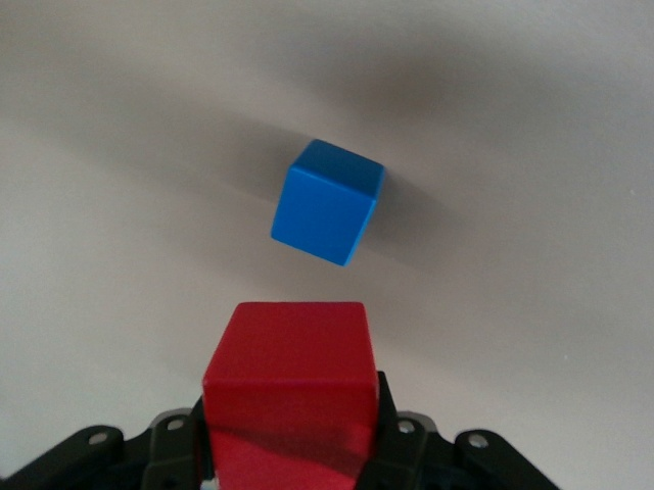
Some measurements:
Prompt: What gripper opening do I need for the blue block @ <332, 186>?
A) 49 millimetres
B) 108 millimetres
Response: A)

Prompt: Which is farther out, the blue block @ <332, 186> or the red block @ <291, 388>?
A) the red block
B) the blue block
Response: B)

